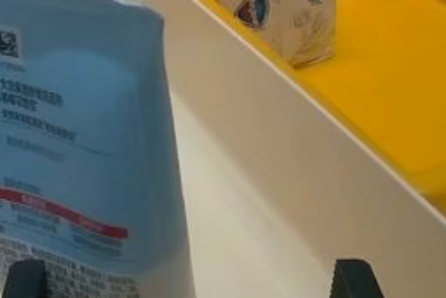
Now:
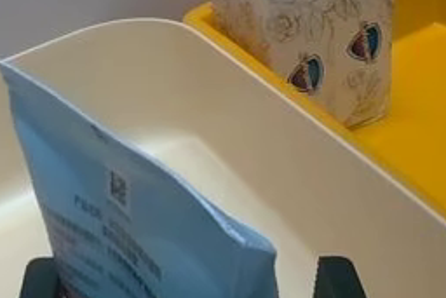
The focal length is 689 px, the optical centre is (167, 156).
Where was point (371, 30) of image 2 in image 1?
out of view
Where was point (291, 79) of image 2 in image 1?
[238, 13]
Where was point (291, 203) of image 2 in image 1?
[228, 125]
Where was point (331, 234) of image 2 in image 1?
[259, 151]
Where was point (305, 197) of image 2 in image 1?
[238, 118]
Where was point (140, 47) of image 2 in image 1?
out of view
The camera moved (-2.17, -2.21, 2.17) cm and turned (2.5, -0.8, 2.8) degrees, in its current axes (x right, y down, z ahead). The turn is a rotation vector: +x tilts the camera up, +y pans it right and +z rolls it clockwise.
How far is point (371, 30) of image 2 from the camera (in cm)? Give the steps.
Match in image 1: out of view, so can't triangulate
Depth by eye: about 33.5 cm
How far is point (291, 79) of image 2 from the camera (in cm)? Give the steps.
Match in image 1: (238, 13)
Lens distortion: small
Corrected for the turn = (238, 13) rotated by (-2.5, 0.8, -2.8) degrees = (241, 40)
Shift in x = 241 - 291 = -50 px
Pixels from centre = 241 - 167 = 74 px
Depth = (focal length * move right - pixels from centre * move ahead) / shift = (689 * (-2.17) - 74 * 2.17) / (-50) = (-1495.13 - 160.58) / (-50) = -1655.71 / (-50) = 33.1 cm
